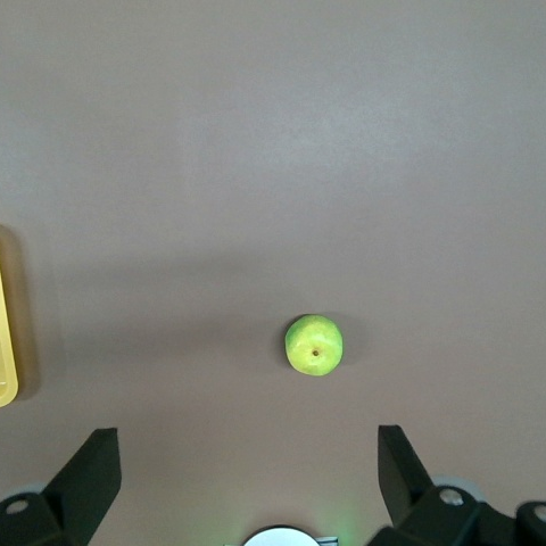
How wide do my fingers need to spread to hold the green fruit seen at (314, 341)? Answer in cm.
7.5 cm
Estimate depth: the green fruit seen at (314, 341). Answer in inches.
23.1 in
